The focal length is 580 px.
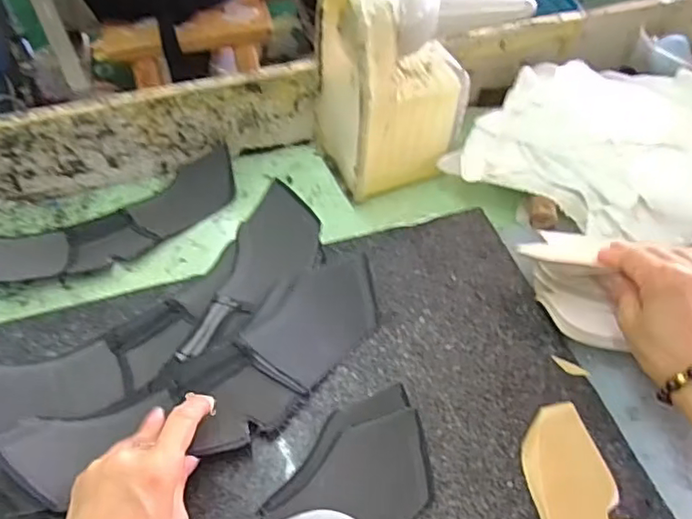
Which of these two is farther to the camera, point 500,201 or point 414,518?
point 500,201

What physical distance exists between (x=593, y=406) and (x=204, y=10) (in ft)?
3.928

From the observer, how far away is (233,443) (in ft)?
1.311

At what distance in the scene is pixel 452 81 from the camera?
56.6 cm

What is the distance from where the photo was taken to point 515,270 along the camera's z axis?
0.527 m

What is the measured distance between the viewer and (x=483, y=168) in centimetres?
59.6

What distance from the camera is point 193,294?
1.618 ft

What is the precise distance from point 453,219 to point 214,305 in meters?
0.243

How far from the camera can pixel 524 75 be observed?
66.1 centimetres

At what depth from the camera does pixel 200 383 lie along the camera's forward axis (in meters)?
0.424

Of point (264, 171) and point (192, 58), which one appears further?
point (192, 58)

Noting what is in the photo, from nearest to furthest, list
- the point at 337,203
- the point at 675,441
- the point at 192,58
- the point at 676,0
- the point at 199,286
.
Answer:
the point at 675,441
the point at 199,286
the point at 337,203
the point at 676,0
the point at 192,58

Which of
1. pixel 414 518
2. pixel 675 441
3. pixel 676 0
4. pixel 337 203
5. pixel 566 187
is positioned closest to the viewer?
pixel 414 518

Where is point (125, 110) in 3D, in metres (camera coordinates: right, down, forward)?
(-0.220, -0.146, 0.582)

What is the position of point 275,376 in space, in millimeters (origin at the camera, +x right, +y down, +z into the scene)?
(-54, 91, 435)

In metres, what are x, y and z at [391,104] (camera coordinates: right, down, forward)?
(0.040, -0.137, 0.541)

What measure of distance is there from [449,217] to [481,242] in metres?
0.041

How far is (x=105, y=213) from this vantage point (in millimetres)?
616

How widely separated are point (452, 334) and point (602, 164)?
227 millimetres

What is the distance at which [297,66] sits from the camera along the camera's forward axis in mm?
617

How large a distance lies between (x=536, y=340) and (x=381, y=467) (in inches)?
6.87

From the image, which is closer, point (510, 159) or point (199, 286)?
point (199, 286)

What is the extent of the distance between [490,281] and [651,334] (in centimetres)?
14.2
